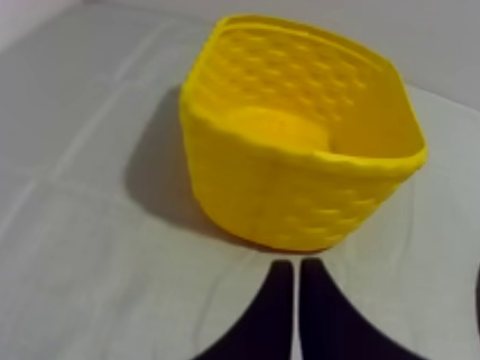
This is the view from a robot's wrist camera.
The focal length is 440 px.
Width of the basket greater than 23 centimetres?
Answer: no
